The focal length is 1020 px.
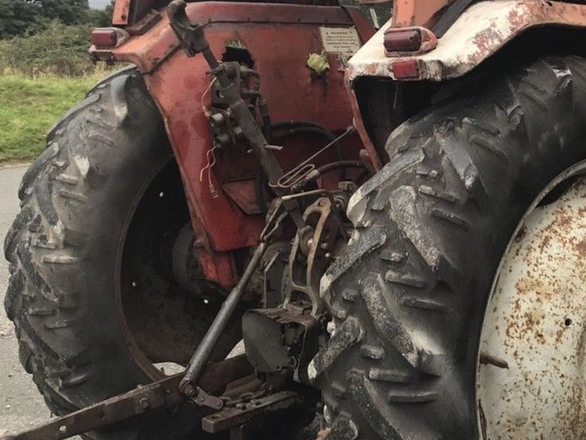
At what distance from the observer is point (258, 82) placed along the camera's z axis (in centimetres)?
332

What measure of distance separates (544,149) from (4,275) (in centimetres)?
523

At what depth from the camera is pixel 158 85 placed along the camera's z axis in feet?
10.6

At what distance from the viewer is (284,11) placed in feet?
11.9

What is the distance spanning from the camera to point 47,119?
13.7 metres

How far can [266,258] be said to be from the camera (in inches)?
130

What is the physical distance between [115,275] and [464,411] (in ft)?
4.67

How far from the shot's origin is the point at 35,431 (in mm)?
2922

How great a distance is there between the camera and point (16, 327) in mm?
3421

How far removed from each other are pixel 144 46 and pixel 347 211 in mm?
1084

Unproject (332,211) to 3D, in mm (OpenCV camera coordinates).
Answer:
(122, -26, 3079)

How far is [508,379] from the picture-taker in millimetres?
2584

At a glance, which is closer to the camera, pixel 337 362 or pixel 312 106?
pixel 337 362

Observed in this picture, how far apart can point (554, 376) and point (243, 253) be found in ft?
4.16

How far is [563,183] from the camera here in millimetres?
2711

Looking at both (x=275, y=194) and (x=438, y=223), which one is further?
(x=275, y=194)

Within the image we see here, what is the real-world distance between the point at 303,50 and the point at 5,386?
228cm

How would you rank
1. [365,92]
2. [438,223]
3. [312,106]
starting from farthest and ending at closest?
[312,106] > [365,92] > [438,223]

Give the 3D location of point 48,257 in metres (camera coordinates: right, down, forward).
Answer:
(-0.75, 0.11, 3.29)

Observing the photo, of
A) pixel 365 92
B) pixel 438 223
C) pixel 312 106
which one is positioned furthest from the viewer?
pixel 312 106

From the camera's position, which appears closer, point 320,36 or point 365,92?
point 365,92

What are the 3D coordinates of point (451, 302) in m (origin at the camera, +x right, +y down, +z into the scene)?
(0.36, 0.19, 2.32)

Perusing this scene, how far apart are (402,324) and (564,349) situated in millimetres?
605
